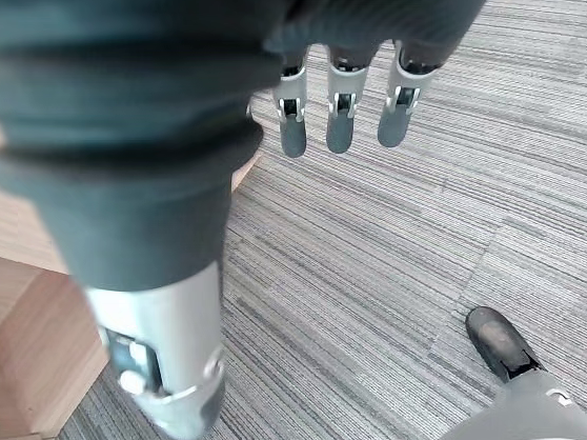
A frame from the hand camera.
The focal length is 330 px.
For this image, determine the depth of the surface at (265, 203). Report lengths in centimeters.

approx. 73.5 cm

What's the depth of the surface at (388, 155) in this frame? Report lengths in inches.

approx. 27.1 in

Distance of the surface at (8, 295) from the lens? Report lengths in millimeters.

approx. 747 mm

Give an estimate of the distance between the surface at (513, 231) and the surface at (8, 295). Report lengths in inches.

approx. 42.0 in

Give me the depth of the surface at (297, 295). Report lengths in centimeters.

approx. 64.0 cm

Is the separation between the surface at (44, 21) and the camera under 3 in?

yes

